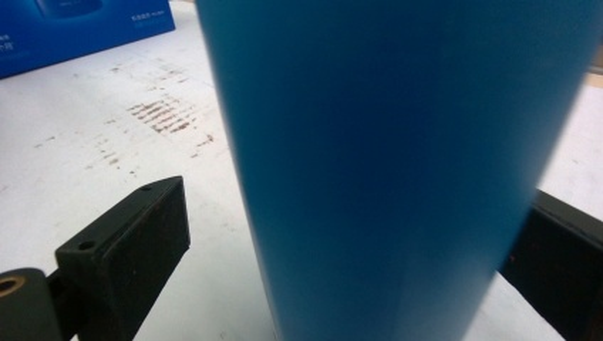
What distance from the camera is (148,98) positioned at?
292 mm

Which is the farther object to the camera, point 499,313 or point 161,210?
point 499,313

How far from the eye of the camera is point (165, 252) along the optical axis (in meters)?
0.08

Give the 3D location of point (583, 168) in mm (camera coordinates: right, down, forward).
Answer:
(170, -1, 185)

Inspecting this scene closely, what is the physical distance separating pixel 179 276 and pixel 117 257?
0.09 metres

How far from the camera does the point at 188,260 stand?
151 mm

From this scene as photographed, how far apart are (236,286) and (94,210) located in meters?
0.10

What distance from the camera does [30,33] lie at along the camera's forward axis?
34.7 cm

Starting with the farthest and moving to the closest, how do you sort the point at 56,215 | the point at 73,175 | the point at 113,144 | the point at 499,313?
1. the point at 113,144
2. the point at 73,175
3. the point at 56,215
4. the point at 499,313

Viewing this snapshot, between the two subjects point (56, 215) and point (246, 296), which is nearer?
point (246, 296)

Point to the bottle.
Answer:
(398,164)

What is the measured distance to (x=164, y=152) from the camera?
22.2cm

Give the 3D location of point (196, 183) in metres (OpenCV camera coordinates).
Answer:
(-0.065, 0.009, 0.194)

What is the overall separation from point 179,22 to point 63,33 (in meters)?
0.18

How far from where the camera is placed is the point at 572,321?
66 mm

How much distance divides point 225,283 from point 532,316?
0.13 meters

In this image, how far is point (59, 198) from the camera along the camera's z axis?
19.1 centimetres

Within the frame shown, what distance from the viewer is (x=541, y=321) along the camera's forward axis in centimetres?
12.1
